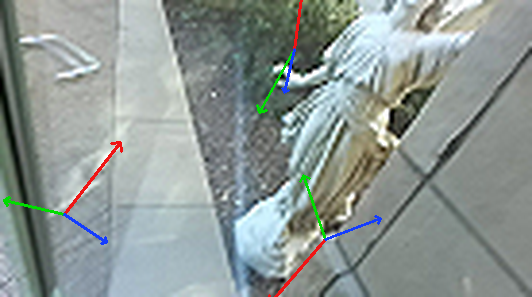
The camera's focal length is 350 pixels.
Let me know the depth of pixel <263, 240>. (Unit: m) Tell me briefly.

Close to 1.38 m.

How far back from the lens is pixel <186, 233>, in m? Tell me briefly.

1.54 m, roughly.

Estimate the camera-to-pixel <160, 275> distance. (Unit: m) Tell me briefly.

1.37 m, roughly.

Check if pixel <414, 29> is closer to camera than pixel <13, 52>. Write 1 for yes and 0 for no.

0

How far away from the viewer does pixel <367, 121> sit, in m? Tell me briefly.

Approximately 1.02 m.

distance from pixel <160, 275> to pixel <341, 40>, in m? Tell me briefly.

~1.10 m

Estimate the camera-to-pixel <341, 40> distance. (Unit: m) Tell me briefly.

1.05 m.

